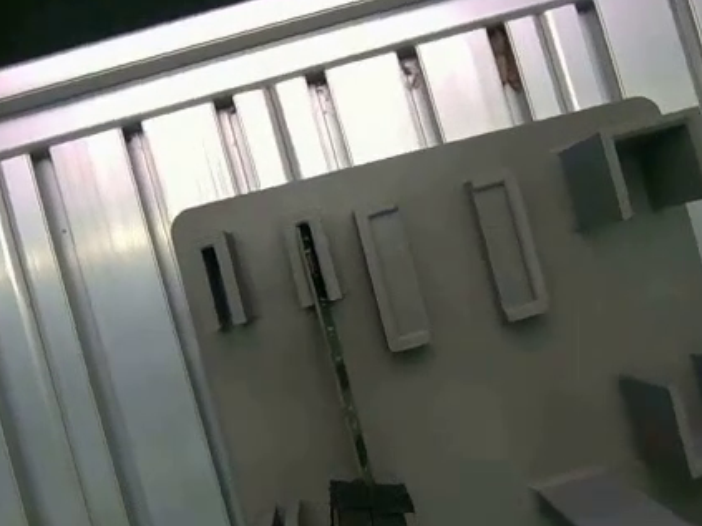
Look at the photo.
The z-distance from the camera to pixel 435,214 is 26.8 cm.
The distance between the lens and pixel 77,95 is 27.6 cm.
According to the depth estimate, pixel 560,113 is 28.0 cm from the camera.
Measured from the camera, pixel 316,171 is 27.4 cm away.
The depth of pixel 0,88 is 26.6 cm.
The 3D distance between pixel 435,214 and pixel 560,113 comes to 7.0 cm.
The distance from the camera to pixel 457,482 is 26.7 cm.
